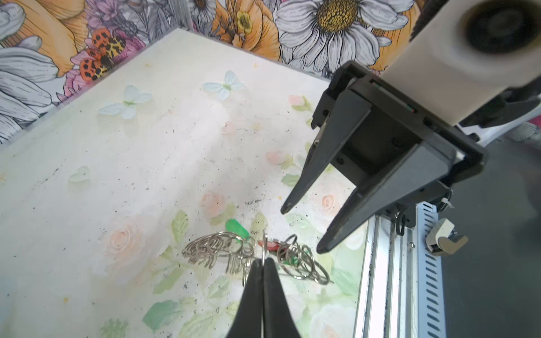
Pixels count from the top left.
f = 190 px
I want the one farther from the camera, the point at column 312, row 79 or the point at column 364, row 285.
=> The point at column 312, row 79.
Depth reading at the point at column 70, row 72? No need to be exact.
=> 47 centimeters.
Camera distance of the green-headed key at column 235, row 228? No need to be exact.
=> 34 centimeters.
